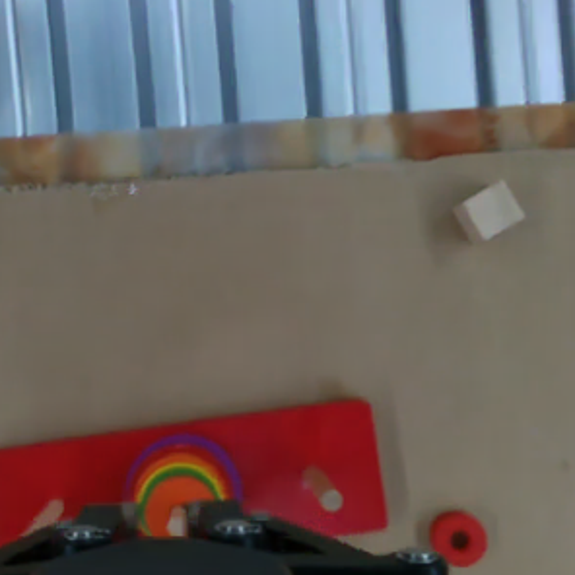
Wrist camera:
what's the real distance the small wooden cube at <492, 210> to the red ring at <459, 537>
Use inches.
About 5.9 inches.
